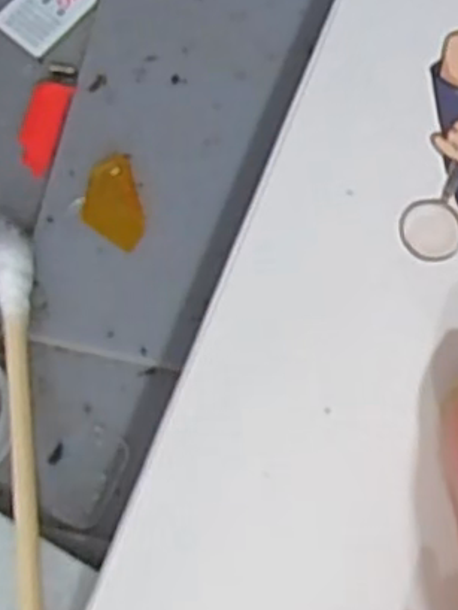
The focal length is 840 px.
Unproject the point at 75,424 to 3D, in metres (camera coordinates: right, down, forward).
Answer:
(-0.018, 0.014, 0.102)

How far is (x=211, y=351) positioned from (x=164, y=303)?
0.011 meters

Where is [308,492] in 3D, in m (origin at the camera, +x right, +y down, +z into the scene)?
(0.008, 0.020, 0.094)

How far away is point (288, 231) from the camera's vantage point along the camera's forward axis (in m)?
0.100

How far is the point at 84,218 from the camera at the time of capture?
10.6 centimetres

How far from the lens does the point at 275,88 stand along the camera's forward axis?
4.39 inches

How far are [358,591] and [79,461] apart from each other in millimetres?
34

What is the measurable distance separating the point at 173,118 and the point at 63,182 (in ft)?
0.055

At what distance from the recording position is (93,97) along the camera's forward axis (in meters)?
0.110

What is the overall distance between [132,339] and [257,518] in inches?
1.01

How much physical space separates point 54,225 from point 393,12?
2.03 inches

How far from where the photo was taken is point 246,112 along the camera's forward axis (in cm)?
11.0

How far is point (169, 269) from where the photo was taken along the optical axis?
10.5cm

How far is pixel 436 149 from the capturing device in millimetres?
103

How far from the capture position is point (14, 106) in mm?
110

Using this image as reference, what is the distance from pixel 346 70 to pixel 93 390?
0.166ft

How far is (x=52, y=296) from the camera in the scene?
0.341 ft

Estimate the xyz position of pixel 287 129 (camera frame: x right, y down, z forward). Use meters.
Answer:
(0.007, -0.022, 0.102)
